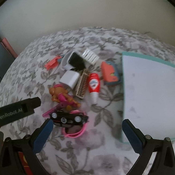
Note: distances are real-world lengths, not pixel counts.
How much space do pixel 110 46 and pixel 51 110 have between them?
0.291 meters

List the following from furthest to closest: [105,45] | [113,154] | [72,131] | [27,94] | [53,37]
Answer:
[53,37] > [105,45] > [27,94] > [72,131] > [113,154]

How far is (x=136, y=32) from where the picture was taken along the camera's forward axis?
339mm

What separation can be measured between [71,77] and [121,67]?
0.473 feet

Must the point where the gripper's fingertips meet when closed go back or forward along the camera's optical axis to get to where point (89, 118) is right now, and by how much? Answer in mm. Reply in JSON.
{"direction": "forward", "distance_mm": 47}

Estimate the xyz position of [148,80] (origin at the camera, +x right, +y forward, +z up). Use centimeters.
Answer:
(16.7, 18.3, 2.3)

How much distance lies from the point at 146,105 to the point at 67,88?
203 mm

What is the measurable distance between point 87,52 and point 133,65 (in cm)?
14.1

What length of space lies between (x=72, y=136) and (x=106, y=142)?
7.2cm

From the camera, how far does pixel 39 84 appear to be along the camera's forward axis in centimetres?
25.6

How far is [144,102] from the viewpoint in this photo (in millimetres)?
159

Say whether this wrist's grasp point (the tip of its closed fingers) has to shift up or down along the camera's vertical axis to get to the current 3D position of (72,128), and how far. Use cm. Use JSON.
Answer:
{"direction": "down", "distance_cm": 4.2}

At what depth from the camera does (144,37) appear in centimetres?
30.0

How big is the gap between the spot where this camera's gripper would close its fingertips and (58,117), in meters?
0.053

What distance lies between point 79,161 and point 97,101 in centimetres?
14.6

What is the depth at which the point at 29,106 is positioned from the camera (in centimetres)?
7.8

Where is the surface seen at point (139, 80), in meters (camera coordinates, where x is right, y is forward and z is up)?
(0.137, 0.190, 0.022)

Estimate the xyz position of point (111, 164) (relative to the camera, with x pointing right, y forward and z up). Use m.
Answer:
(0.050, 0.108, -0.154)

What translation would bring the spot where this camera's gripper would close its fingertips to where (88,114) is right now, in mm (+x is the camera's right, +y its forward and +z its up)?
(3, 52, -12)

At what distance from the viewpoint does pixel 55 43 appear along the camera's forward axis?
404 millimetres

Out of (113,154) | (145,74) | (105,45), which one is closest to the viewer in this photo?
(113,154)

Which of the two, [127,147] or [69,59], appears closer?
[127,147]

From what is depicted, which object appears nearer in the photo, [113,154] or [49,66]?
[113,154]

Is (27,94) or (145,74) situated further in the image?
(27,94)

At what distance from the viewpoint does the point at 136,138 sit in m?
0.061

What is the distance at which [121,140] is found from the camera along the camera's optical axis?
0.436 ft

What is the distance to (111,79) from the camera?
18.8 centimetres
